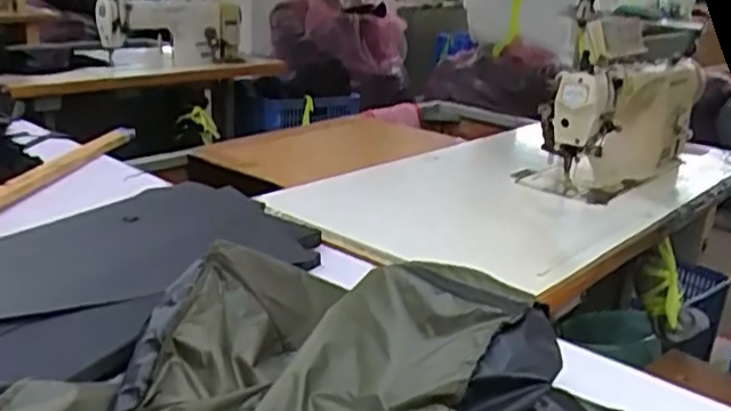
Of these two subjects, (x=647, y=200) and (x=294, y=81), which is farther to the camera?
(x=294, y=81)

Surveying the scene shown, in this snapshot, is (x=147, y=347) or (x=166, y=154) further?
(x=166, y=154)

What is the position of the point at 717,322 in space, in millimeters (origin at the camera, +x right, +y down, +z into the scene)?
(1064, 354, 2150)

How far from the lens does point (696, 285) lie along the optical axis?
2.024 m

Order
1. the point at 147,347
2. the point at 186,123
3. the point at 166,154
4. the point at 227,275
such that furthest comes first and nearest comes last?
the point at 186,123
the point at 166,154
the point at 227,275
the point at 147,347

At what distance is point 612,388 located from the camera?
2.446 ft

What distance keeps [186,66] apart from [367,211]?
123.0 centimetres

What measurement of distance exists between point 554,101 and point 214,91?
1.494 m

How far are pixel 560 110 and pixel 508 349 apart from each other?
818mm

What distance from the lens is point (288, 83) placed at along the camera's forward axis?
2872 millimetres

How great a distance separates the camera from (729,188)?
1.501 m

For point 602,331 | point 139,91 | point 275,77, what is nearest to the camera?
point 602,331

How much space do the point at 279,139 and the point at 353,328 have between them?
3.539 ft

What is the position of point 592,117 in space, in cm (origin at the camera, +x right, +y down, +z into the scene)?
(41.4, -16.2, 130.0)

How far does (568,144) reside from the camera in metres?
1.331

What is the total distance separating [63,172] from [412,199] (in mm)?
650

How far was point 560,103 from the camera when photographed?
1310 millimetres

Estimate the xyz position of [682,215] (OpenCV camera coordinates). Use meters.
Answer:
(0.573, 0.018, 1.286)

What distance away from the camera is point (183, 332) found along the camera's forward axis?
0.616 m

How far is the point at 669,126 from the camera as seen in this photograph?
1550 millimetres

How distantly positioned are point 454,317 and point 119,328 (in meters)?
0.375

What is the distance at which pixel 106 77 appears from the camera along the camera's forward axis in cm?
211.6

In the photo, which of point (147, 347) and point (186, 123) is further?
point (186, 123)
